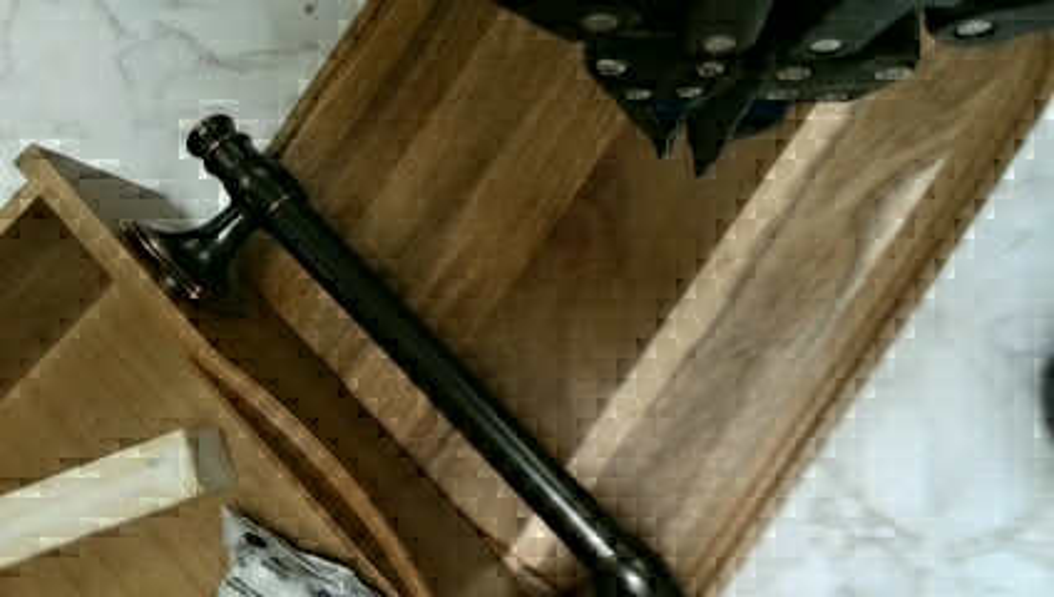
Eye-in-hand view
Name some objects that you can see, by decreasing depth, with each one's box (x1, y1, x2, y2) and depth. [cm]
1. wooden box: [0, 147, 517, 597], 39.3 cm
2. wooden cutting board: [249, 0, 1054, 592], 37.3 cm
3. white rectangular stick: [0, 428, 234, 567], 34.5 cm
4. black metal towel bar: [132, 114, 684, 597], 33.3 cm

